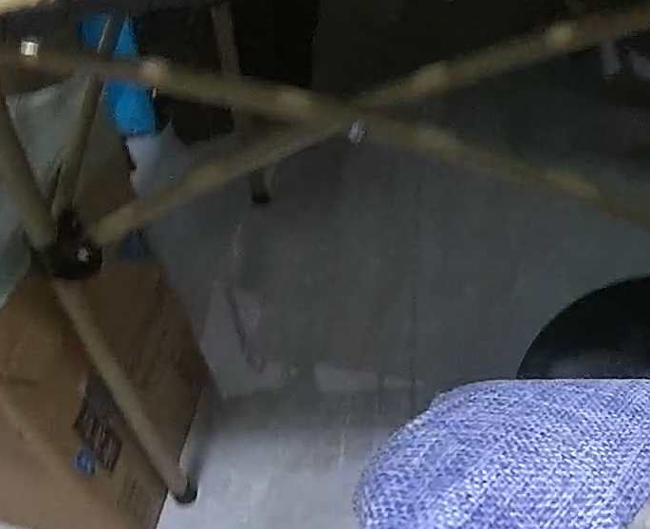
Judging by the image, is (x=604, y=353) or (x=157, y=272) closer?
(x=604, y=353)

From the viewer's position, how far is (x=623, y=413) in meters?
0.131

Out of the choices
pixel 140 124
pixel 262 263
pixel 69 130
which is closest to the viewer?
pixel 69 130

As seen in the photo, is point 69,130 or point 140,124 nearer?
point 69,130

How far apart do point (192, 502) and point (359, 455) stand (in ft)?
0.544

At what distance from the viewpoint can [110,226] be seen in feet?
1.363

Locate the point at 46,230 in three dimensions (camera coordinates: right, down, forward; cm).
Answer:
(-17.2, -2.7, 41.5)

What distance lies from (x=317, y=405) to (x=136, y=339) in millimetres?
202

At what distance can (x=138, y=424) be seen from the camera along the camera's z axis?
54.6cm

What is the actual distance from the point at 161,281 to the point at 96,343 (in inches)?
6.38

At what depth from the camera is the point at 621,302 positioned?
391 millimetres

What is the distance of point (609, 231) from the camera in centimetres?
80.4

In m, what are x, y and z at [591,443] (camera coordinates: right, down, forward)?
(0.050, 0.033, 0.122)

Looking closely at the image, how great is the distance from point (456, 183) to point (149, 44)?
0.498 metres

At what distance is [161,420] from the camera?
63.0cm

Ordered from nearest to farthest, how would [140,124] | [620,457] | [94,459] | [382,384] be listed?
1. [620,457]
2. [94,459]
3. [382,384]
4. [140,124]

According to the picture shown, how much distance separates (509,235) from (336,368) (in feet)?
0.885

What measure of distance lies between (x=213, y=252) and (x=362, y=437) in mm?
341

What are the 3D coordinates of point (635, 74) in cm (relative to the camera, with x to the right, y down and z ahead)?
(49.1, -33.4, 106.8)

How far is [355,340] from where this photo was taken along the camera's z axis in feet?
2.434

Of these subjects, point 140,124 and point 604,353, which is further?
point 140,124

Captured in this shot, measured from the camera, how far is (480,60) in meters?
0.316

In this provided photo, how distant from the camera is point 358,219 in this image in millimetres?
881
